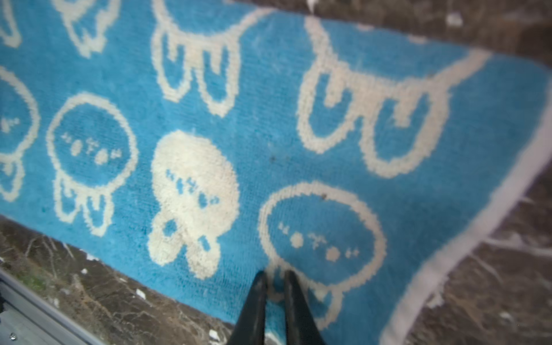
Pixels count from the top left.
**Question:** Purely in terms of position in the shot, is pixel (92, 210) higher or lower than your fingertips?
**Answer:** In the shot, pixel (92, 210) appears higher than the fingertips.

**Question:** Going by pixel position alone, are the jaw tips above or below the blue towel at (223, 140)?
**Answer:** In the photo, the jaw tips are below the blue towel at (223, 140).

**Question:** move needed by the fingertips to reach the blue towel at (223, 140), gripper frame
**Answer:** Looks like 2.0 cm left, 6.3 cm up and 1.5 cm forward.

